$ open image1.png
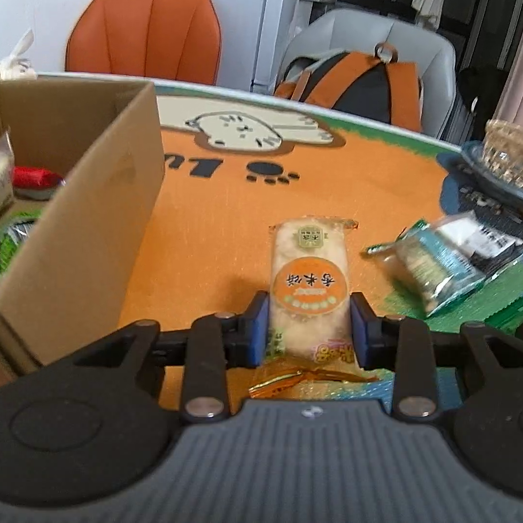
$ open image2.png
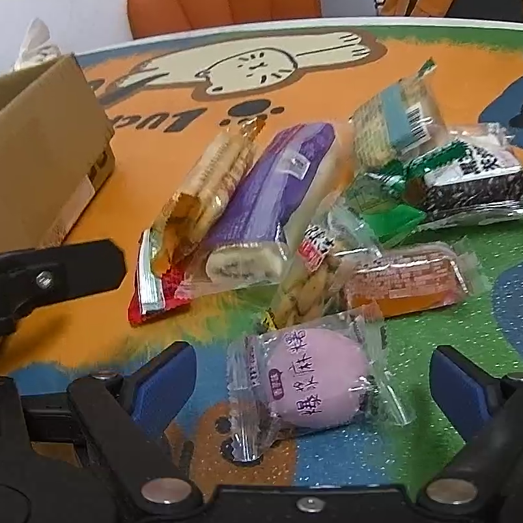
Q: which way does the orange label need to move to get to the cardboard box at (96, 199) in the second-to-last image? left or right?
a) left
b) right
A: a
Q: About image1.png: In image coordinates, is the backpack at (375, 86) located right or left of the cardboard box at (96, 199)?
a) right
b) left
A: a
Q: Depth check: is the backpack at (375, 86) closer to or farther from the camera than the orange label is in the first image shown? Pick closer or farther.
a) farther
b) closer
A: a
